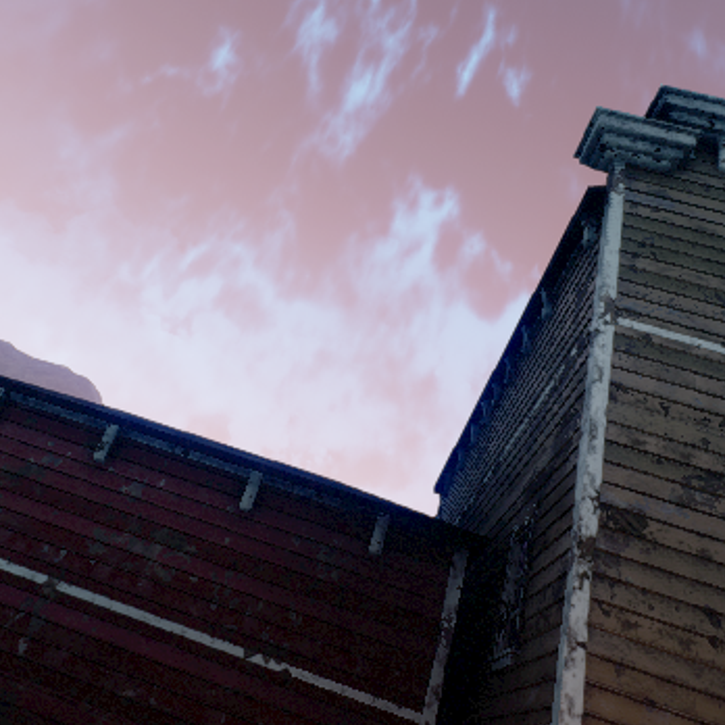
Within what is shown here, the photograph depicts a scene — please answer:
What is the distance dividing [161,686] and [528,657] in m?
4.16

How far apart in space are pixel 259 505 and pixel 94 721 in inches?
115

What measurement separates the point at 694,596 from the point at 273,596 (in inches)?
187

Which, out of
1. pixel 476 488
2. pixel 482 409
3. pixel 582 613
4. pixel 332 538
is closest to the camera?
pixel 582 613

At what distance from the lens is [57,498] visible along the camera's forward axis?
892 centimetres

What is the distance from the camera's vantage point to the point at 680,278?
7.82m

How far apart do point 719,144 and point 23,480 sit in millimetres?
10381

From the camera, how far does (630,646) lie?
5.91m

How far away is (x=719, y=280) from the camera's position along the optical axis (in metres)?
7.88

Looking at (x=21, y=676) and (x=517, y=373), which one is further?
(x=517, y=373)

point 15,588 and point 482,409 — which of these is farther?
point 482,409

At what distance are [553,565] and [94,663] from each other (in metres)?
5.34

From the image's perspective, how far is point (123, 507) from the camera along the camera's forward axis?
8946mm

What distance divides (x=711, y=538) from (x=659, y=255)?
10.8 feet

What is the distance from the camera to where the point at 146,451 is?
367 inches

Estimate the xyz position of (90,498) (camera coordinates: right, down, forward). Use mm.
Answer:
(-3602, 1751, 8947)

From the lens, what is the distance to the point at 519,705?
22.2 ft

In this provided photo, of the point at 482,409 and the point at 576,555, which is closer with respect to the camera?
the point at 576,555

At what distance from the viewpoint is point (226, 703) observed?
805 centimetres

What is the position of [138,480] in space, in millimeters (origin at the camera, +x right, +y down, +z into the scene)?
(-3030, 1535, 9124)

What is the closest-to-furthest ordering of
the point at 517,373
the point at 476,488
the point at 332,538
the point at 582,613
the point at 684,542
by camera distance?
the point at 582,613 → the point at 684,542 → the point at 332,538 → the point at 517,373 → the point at 476,488

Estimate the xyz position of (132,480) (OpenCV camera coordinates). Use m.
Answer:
(-3.12, 1.54, 9.14)

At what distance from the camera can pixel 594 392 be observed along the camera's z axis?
6979 millimetres
